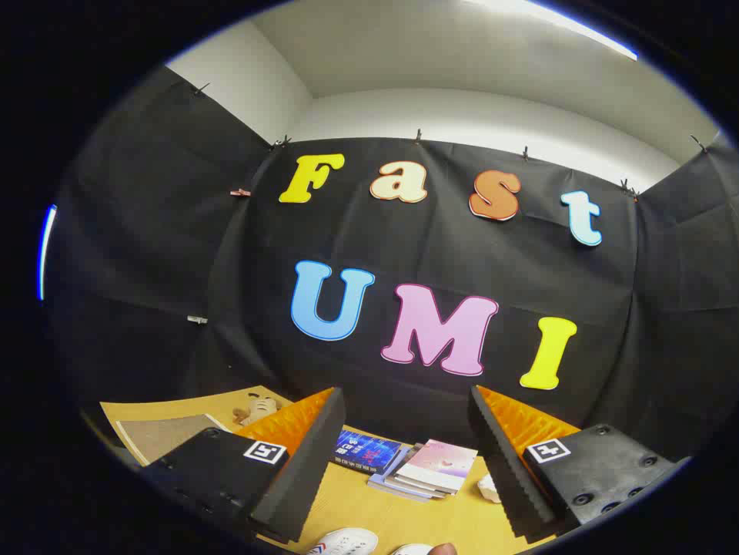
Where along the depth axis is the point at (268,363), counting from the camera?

Estimated at 102.1 centimeters.

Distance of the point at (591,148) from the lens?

77.2 centimeters or so.

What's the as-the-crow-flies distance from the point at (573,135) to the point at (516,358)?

Estimated: 138.9 centimeters.

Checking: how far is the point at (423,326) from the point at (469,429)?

48.0 centimeters

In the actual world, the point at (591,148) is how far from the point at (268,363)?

approx 206.8 centimeters

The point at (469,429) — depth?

It's 69.1 centimeters away.

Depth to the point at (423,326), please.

Looks like 82.8 centimeters.

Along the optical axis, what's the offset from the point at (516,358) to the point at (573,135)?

The point at (573,135) is farther by 11.2 centimeters.

